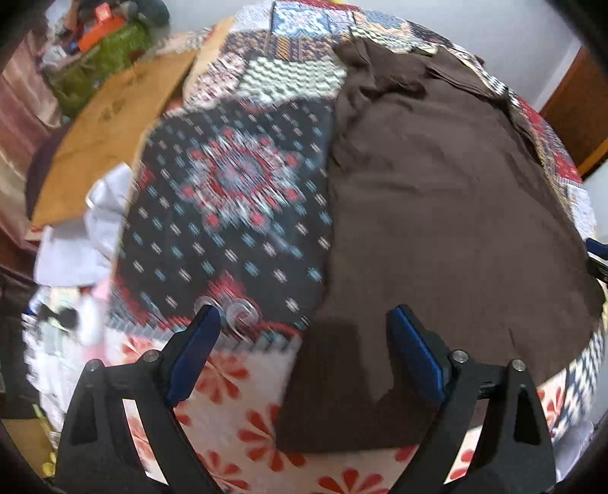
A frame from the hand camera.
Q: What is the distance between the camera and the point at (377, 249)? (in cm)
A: 13.9
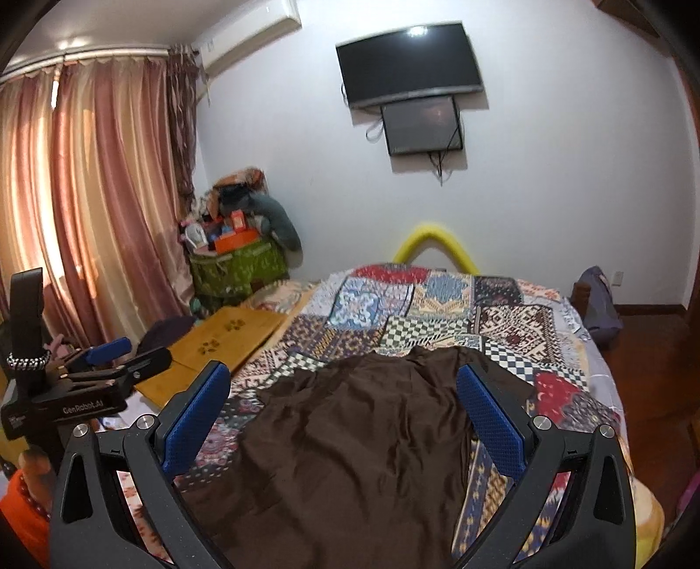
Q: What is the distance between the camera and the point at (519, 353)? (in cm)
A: 45.7
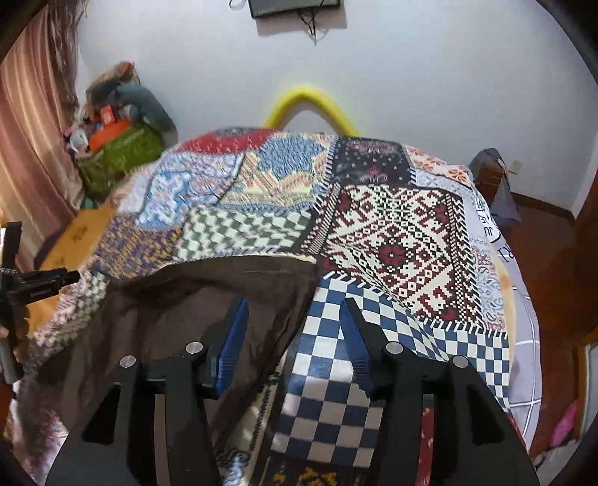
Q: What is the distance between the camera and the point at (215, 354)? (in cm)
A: 7.3
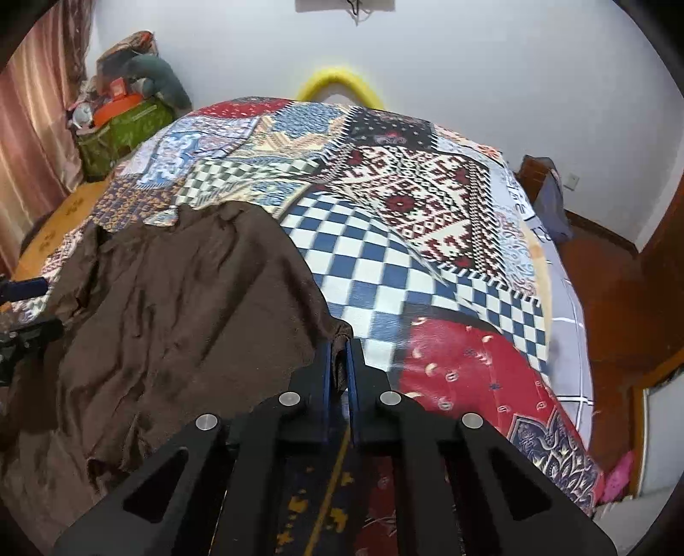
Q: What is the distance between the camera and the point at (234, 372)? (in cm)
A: 11.5
